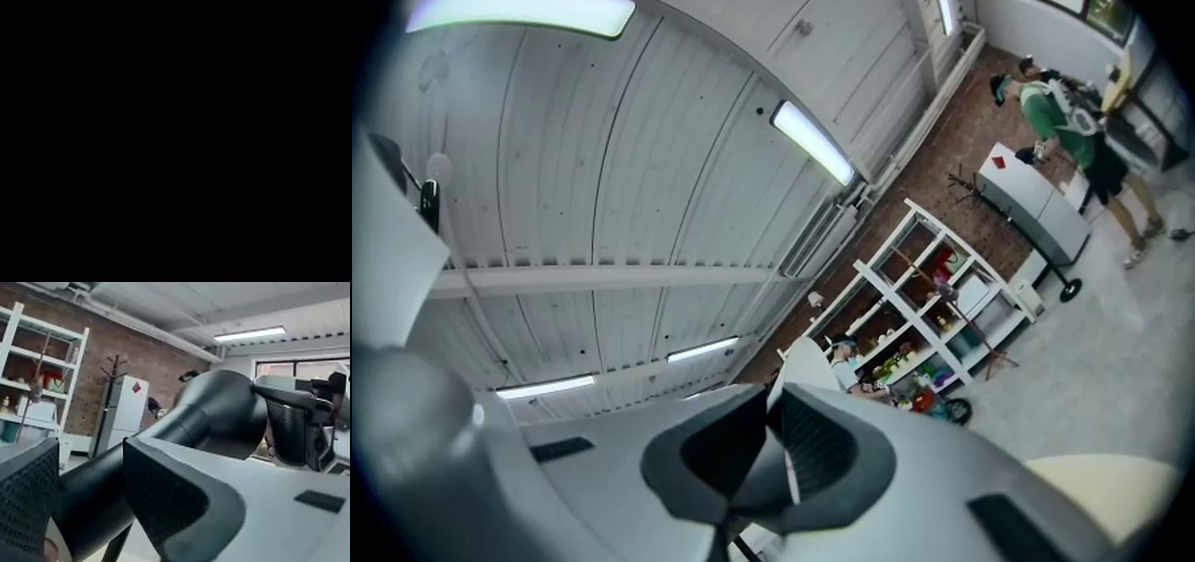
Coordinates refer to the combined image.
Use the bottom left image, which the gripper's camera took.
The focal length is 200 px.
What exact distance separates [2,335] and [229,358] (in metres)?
5.032

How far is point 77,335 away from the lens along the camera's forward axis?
2.270 metres

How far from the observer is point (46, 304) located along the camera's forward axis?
2.286 m

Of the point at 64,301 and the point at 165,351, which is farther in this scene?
the point at 165,351

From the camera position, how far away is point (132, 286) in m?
2.591

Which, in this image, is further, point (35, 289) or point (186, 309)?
point (186, 309)

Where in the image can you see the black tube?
[99,490]

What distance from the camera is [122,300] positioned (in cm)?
308.3

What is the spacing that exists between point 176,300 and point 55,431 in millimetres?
2725

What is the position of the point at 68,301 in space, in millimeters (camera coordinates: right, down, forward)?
(-1614, -1870, 2526)

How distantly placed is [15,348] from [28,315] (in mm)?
865

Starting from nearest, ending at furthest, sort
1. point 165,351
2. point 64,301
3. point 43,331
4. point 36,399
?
1. point 36,399
2. point 43,331
3. point 64,301
4. point 165,351

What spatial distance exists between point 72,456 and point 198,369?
3570 mm

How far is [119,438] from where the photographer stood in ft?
10.580

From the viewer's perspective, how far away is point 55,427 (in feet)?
7.905

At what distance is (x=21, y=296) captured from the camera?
1.957 metres

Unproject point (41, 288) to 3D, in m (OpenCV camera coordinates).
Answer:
(-1.886, -1.914, 2.083)

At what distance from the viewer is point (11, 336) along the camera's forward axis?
1626mm
